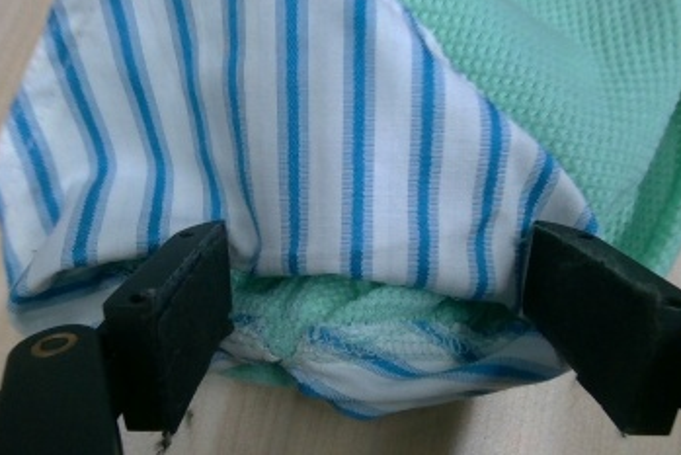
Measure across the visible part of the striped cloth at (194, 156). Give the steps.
Actual span ~ 11.2 cm
Opposite edges: (12, 110), (519, 240)
Span in pixels = sqrt((519 - 12)**2 + (240 - 110)**2) = 523 px
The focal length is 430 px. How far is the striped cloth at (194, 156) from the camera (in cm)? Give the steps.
Distance = focal length * actual span / span in pixels = 430 * 11.2 / 523 = 9.2 cm
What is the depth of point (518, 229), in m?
0.087
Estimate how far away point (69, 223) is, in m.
0.090
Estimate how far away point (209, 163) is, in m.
0.092
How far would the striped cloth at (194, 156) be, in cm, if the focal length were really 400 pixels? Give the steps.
Distance = focal length * actual span / span in pixels = 400 * 11.2 / 523 = 8.6 cm
